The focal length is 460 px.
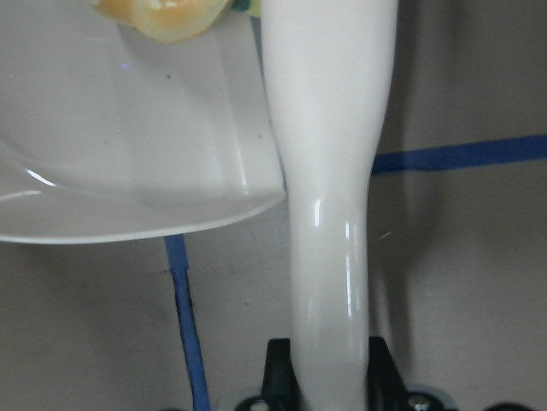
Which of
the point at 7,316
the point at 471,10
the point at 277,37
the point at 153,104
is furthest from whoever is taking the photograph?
the point at 7,316

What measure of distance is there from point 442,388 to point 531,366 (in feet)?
0.129

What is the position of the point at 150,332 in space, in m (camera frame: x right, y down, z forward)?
(-0.061, 0.063, 0.235)

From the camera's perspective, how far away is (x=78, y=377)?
249mm

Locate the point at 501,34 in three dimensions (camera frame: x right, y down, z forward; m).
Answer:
(0.090, -0.068, 0.179)

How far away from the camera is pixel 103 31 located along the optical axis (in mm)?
202

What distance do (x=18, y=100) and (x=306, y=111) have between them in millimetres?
149

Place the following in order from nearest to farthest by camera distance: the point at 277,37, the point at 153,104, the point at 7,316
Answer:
the point at 277,37 → the point at 153,104 → the point at 7,316

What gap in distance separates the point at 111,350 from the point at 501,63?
0.741ft

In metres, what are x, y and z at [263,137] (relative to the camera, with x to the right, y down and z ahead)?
(-0.004, -0.028, 0.192)

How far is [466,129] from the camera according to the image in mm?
187

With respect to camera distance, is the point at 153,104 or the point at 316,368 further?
the point at 153,104

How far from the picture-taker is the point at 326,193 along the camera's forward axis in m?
0.129

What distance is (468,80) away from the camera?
184mm

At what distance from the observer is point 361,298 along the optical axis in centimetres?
13.2

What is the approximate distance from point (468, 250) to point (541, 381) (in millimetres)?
67

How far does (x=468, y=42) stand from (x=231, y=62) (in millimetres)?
96

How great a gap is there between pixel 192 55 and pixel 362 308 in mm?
126

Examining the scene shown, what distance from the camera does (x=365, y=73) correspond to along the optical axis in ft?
0.412

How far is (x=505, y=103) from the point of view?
0.599 ft

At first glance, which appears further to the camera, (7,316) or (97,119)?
(7,316)

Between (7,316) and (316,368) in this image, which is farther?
(7,316)

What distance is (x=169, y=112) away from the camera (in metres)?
0.200
